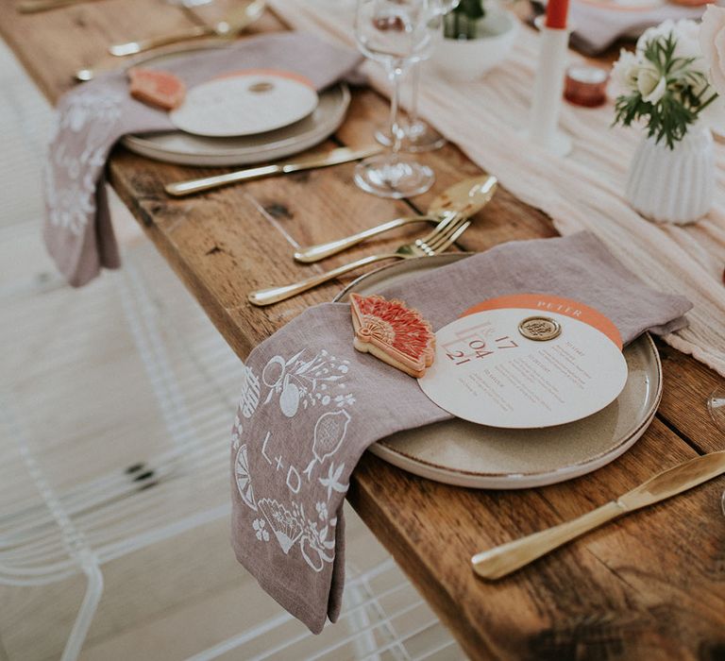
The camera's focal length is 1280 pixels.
If you stretched a string from the lilac linen napkin seen at 379,402 straight to the gold dessert fork seen at 402,253, how long would it be? A rough figure will do. Answer in a sentence.
The distance of the lilac linen napkin seen at 379,402 from the gold dessert fork seen at 402,253 is about 252 millimeters.
How long is the gold dessert fork seen at 402,253 in actual size? A rough figure will do. Answer in a sentence.
The longest side of the gold dessert fork seen at 402,253 is approximately 215 millimeters.
i need the depth for the round menu card seen at 524,368
A rough figure will do. Answer in a sentence.
From the viewpoint of this photo, the round menu card seen at 524,368 is 992 millimeters away.
Compute the real length of the gold knife seen at 272,169. A rough figure will do. Answer in a sentence.
In the real world, the longest dimension of the gold knife seen at 272,169 is about 226 millimeters.
